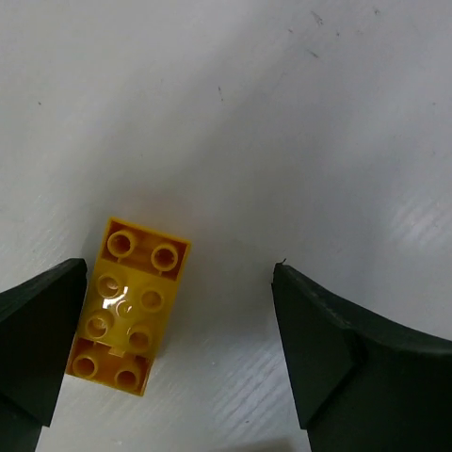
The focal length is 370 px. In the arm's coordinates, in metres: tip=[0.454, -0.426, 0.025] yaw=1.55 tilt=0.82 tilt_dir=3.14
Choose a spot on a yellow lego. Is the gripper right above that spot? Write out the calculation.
Yellow lego: at (131, 305)
Spot straight below the gripper: (177, 270)
Offset right in the picture: about -0.016 m
Offset up in the picture: about -0.010 m
Picture right, in the arm's axes = (cos(yaw), sin(yaw)) = (cos(1.55), sin(1.55)) = (0.021, 1.000)
Picture up, in the arm's axes = (-sin(yaw), cos(yaw)) = (-1.000, 0.021)
Move = offset right * picture right + offset up * picture up = -0.016 * (0.021, 1.000) + (-0.010) * (-1.000, 0.021) = (0.010, -0.016) m
Target = tip + move = (0.454, -0.426) + (0.010, -0.016) = (0.464, -0.442) m
Length of the move = sqrt(0.010^2 + (-0.016)^2) = 0.019 m
Lined up (within 0.02 m)? 0.019 < 0.02, so yes
